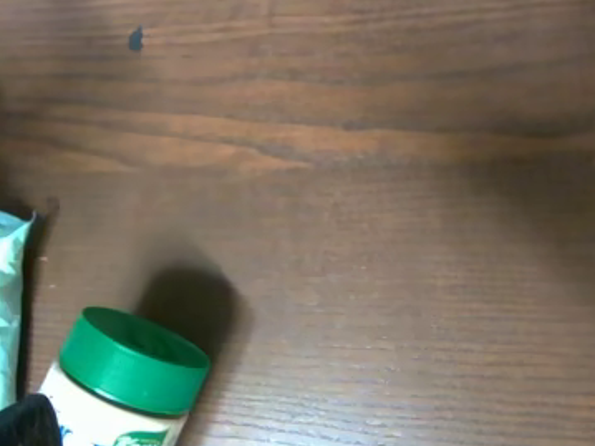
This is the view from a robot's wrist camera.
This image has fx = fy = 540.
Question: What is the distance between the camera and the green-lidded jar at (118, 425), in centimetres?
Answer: 22.6

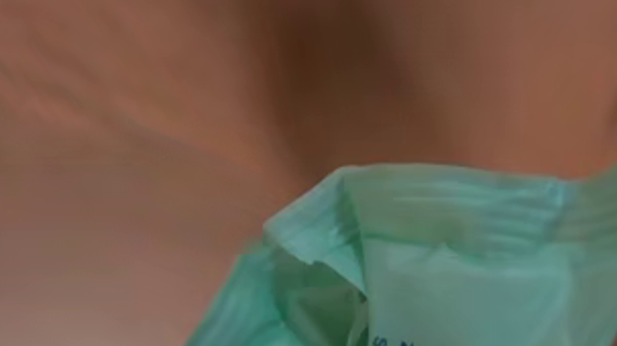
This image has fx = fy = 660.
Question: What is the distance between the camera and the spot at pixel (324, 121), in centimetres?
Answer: 35.7

